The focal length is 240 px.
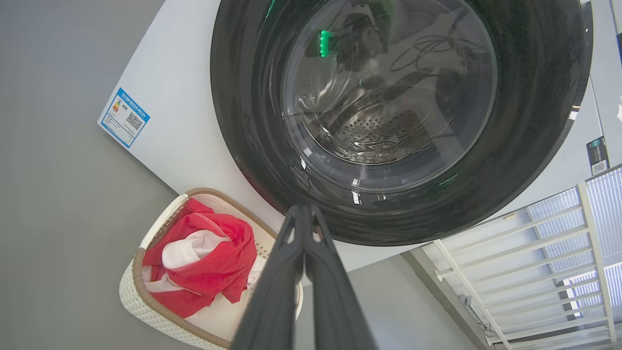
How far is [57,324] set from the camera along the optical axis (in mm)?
280

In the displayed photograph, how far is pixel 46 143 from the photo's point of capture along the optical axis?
0.367 metres

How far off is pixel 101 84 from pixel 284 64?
43.7 centimetres

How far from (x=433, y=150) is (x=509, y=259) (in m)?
1.207

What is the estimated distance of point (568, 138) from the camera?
1.043 feet

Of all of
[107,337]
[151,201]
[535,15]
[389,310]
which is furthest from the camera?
[389,310]

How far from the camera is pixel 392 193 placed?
1.295 feet

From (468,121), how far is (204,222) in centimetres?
42.8

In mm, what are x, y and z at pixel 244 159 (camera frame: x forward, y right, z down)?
(384, -106, -14)

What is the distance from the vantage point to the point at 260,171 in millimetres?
390

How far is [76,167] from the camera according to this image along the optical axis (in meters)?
0.388

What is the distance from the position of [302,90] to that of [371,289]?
35.48 inches

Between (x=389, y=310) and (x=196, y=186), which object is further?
(x=389, y=310)

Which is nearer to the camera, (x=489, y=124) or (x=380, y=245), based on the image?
(x=489, y=124)

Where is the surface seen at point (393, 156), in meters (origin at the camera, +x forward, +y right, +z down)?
(0.395, 0.139, -0.019)

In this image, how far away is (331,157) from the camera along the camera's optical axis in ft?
1.373

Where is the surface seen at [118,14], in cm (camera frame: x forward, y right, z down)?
(59.5, -50.1, -40.2)

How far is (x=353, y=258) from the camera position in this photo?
0.515 meters

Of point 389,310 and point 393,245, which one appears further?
point 389,310

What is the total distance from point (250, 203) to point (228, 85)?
241mm

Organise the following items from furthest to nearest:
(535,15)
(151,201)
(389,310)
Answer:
(389,310), (151,201), (535,15)

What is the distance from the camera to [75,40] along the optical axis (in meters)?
0.485

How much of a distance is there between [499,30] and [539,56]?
5.1 cm
